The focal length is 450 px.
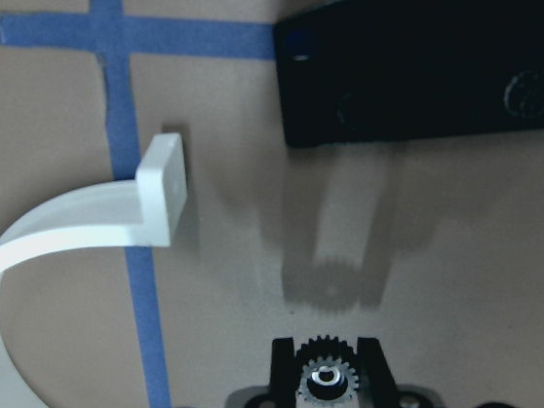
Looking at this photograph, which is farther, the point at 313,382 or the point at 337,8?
the point at 313,382

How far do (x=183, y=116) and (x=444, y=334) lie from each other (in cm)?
12.6

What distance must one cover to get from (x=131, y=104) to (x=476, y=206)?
11.4cm

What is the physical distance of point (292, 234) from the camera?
15.6 cm

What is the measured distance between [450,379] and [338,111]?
0.128m

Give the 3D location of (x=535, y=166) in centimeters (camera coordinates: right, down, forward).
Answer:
(8.2, -1.2, 13.8)

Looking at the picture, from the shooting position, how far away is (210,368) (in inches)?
7.54

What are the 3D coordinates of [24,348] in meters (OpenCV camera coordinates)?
(-0.104, 0.061, 0.194)

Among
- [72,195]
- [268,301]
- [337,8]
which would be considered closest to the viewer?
[337,8]

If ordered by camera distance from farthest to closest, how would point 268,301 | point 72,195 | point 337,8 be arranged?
point 268,301 → point 72,195 → point 337,8

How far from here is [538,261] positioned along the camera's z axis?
0.505 ft

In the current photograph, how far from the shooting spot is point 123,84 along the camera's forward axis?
136mm

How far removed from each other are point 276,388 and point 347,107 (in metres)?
0.079

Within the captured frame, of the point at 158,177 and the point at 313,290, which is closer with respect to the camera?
the point at 158,177

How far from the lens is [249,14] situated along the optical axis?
12.4 cm

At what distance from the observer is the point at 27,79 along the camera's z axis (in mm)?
138

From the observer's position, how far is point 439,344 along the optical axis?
0.176m

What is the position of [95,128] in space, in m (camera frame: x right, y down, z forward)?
(-0.055, -0.024, 0.143)

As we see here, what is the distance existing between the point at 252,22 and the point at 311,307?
0.103 metres

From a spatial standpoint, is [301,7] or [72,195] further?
[72,195]

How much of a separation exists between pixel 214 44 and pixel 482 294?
126mm

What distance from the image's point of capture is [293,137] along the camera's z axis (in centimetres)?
12.8

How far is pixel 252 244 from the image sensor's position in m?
0.160
